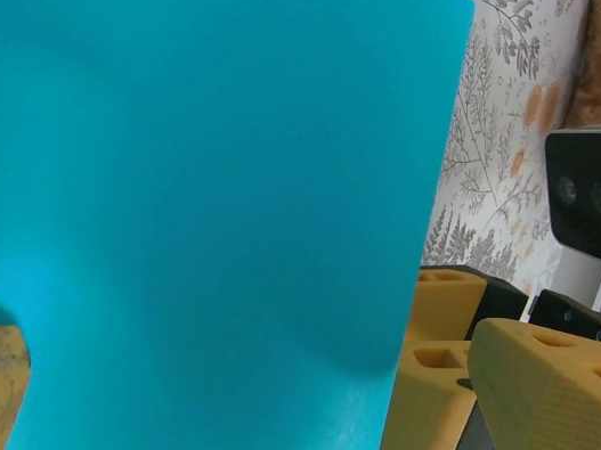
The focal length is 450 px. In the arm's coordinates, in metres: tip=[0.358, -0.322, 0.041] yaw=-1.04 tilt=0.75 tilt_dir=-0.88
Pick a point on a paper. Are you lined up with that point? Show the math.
Paper: at (195, 187)
Going straight down, the gripper lands at: (189, 304)
Error right in the image ≈ 0.005 m
Error up in the image ≈ 0.028 m
Image right, in the arm's axes = (cos(yaw), sin(yaw)) = (cos(-1.04), sin(-1.04)) = (0.506, -0.862)
Image up, in the arm's axes = (-sin(yaw), cos(yaw)) = (0.862, 0.506)
Move = error right × image right + error up × image up = 0.005 × (0.506, -0.862) + 0.028 × (0.862, 0.506) = (0.027, 0.010) m
Target = tip + move = (0.358, -0.322) + (0.027, 0.010) = (0.385, -0.312) m
Distance to move = √(0.027² + 0.010²) = 0.029 m
Lined up (within 0.02 m)? 0.029 ≥ 0.02, so no
